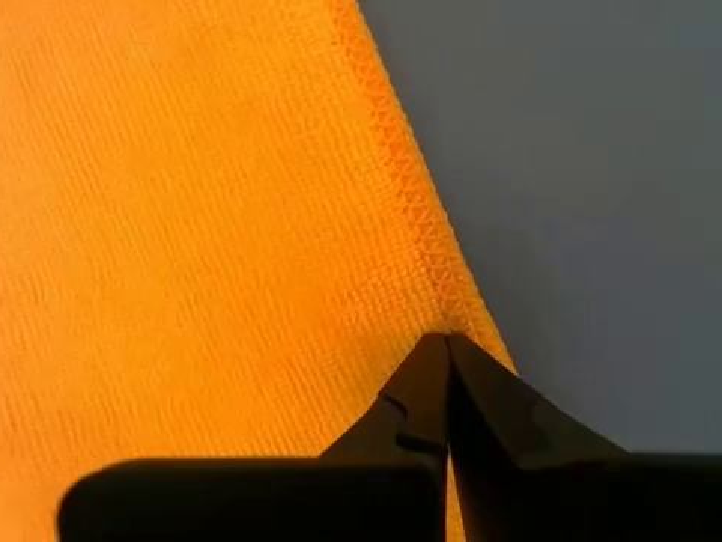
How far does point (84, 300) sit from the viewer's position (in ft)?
0.40

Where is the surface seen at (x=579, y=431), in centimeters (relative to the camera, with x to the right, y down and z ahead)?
(2.9, 2.1, 6.2)

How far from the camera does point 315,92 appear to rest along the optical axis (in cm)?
11.0

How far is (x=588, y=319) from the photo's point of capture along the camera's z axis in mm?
103

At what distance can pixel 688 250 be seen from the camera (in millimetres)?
98

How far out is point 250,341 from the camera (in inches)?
4.56

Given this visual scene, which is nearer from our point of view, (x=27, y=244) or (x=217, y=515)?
(x=217, y=515)

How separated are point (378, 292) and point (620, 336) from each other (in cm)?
5.3

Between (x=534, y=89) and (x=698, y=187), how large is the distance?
0.131 ft

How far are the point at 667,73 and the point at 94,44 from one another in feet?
0.42

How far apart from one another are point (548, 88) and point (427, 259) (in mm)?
45

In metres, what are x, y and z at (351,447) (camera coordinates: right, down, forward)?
(-0.001, 0.022, 0.060)

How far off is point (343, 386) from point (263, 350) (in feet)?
0.07

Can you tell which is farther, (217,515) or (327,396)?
(327,396)

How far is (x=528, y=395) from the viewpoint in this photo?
0.240ft

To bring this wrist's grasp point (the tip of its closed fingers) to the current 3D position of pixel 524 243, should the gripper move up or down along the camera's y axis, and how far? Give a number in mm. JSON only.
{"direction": "up", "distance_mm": 25}

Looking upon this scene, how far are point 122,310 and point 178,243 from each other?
2.2cm

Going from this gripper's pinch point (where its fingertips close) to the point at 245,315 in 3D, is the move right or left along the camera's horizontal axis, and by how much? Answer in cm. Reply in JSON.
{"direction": "left", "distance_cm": 4.5}

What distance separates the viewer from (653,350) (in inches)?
3.94

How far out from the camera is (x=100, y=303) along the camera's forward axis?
0.402 ft

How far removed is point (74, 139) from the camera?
121 millimetres

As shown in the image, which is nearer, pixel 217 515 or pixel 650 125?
pixel 217 515

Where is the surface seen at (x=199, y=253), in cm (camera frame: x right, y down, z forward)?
(-3.8, -0.4, 11.7)

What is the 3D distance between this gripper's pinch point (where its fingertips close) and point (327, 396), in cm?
2.8

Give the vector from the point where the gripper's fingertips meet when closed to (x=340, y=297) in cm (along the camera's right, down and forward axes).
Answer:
(-2.2, -1.3, 0.3)
